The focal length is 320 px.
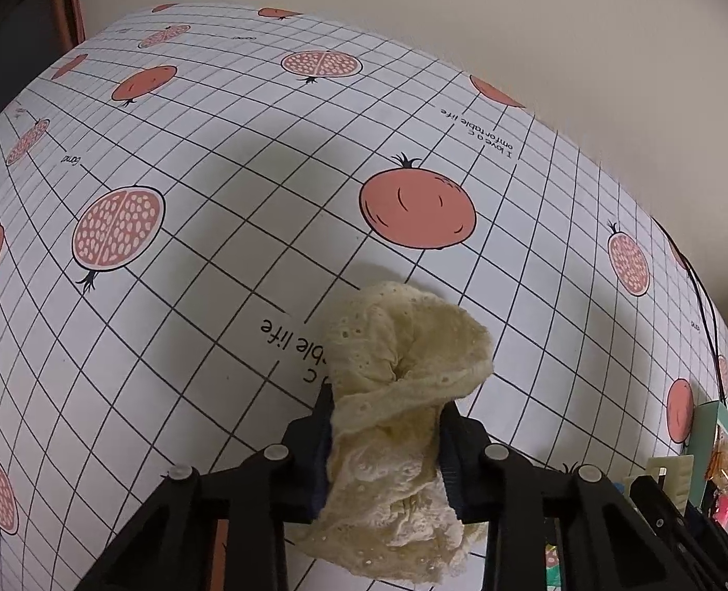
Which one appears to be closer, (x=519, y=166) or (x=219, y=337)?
(x=219, y=337)

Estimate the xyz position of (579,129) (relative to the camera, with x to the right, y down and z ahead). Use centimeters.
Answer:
(26.5, -21.4, 29.0)

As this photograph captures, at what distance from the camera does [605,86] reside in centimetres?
22.5

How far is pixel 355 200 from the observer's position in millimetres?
174

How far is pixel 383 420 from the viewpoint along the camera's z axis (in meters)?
0.09

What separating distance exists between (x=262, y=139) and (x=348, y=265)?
0.11 m

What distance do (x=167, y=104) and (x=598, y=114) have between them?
1.469ft

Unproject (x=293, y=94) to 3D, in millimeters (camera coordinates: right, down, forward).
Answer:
(-56, -156, 207)

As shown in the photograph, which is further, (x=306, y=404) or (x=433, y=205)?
(x=433, y=205)

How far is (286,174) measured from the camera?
17.4 centimetres

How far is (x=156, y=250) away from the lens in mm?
144

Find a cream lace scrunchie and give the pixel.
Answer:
(398, 422)

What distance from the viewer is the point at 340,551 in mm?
84

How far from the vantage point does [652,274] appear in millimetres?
211

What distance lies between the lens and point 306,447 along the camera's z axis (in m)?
0.08

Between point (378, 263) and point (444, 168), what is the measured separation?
0.09 m

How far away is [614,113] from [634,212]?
13.0 cm

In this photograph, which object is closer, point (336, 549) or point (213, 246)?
point (336, 549)
